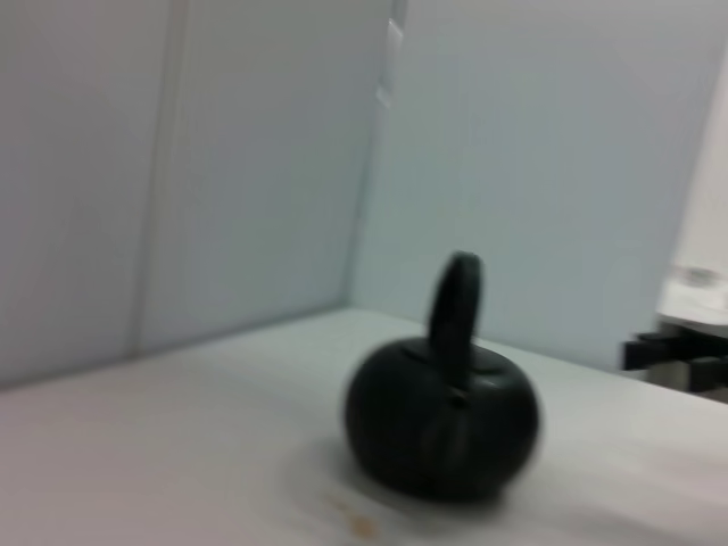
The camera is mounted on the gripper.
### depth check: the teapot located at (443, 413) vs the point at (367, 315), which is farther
point at (367, 315)

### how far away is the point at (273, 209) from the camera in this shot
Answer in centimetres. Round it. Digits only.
79

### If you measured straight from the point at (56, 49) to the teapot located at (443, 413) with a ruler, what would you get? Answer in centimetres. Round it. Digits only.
36

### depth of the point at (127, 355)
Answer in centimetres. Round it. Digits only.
61

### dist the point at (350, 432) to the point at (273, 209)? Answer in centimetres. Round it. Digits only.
40

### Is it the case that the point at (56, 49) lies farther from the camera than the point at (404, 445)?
yep

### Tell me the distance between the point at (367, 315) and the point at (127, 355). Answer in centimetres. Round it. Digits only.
37

